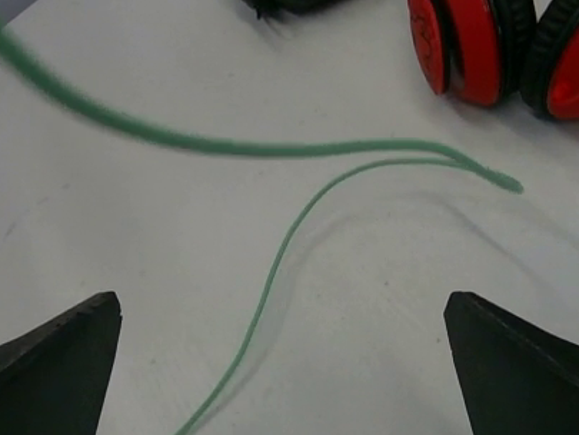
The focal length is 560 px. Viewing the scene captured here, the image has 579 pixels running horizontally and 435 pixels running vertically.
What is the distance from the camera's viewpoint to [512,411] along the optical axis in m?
0.11

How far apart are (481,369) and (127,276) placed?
0.29 meters

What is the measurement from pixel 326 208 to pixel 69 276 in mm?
187

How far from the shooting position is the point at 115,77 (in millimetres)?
479

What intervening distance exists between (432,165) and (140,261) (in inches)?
7.83

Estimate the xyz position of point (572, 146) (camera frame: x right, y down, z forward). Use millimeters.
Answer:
(160, -40, 315)

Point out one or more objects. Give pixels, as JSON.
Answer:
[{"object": "cable", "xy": [253, 321]}]

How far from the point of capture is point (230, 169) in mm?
389

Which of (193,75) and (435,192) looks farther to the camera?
(193,75)

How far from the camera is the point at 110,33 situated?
20.19 inches

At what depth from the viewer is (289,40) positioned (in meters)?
0.43

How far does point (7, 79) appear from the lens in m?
0.53

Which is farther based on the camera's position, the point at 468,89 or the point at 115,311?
the point at 468,89

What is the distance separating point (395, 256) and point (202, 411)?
138 millimetres

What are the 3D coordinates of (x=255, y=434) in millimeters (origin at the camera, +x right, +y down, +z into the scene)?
(-18, 114, 297)

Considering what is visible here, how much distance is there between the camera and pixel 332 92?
39.2cm

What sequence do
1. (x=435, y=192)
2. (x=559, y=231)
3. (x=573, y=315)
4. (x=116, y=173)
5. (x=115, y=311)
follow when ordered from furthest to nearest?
(x=116, y=173)
(x=435, y=192)
(x=559, y=231)
(x=573, y=315)
(x=115, y=311)

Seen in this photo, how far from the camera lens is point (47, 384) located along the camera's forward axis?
0.339 feet
